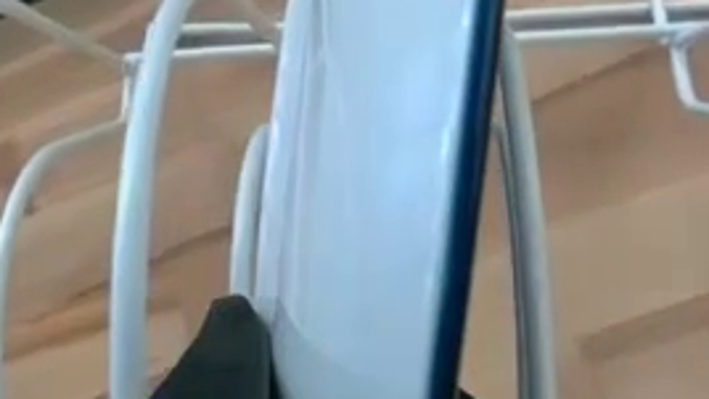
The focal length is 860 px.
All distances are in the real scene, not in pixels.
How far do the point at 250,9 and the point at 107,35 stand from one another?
0.071 meters

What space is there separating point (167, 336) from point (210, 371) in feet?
0.963

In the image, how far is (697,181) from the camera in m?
0.357

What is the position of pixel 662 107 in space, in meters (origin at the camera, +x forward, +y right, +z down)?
(0.361, 0.119, -0.037)

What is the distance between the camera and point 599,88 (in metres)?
0.364

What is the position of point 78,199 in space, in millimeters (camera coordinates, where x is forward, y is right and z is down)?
(374, -125, 0)

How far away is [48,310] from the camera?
36.9cm

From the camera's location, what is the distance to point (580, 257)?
35.7 centimetres

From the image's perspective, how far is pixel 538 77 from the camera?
0.366m

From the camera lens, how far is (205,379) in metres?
0.080

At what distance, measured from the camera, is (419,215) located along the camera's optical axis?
2.63 inches

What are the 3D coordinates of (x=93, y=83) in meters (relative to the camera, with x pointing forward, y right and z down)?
(0.381, -0.120, -0.054)

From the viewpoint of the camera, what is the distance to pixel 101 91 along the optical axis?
1.246 ft

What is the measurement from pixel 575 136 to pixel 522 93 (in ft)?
0.111

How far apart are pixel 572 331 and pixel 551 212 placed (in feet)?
0.155

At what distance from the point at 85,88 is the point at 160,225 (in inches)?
2.91

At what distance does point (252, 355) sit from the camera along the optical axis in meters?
0.087
